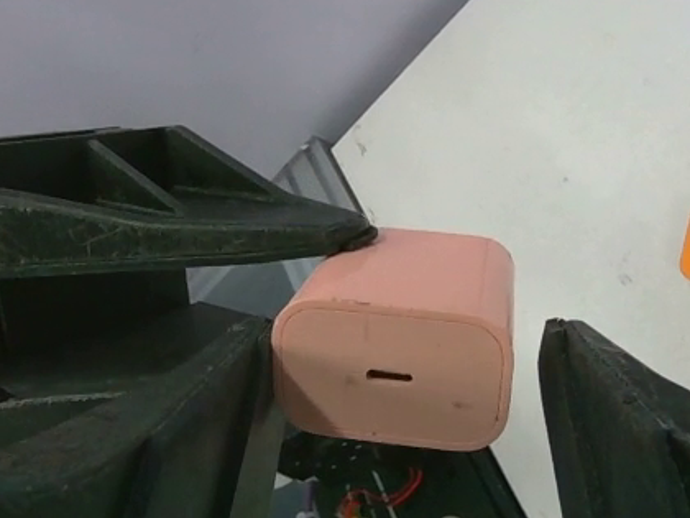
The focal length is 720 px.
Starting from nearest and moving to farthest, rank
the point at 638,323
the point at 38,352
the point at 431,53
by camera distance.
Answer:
1. the point at 38,352
2. the point at 638,323
3. the point at 431,53

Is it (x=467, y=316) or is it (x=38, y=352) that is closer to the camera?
(x=467, y=316)

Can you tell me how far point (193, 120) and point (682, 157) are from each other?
395mm

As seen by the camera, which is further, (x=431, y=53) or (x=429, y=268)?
(x=431, y=53)

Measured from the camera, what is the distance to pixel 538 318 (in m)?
0.466

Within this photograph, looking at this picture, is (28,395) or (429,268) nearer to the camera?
(429,268)

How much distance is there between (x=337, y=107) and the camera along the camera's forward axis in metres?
0.664

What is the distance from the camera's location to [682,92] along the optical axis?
1.428ft

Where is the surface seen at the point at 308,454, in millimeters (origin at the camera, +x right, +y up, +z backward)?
(-20, -112, -416)

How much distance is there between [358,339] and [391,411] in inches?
0.57

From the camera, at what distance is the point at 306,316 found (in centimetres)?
12.3

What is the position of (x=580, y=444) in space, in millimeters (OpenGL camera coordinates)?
(38, -30, -110)

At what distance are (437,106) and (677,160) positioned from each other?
0.215 metres

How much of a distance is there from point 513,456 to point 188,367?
38.1 cm

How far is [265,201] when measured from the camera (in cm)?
16.9

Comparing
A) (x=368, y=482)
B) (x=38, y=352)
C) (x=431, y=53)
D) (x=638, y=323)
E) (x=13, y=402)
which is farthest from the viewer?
(x=431, y=53)

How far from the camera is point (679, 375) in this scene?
392mm

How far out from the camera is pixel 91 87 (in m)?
0.568

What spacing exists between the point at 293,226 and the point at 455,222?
405 millimetres

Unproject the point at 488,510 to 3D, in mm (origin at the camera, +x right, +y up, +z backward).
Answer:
(92, -159, -448)

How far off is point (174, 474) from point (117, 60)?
52.3cm

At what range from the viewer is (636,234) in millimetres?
432

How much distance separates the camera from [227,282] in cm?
70.1
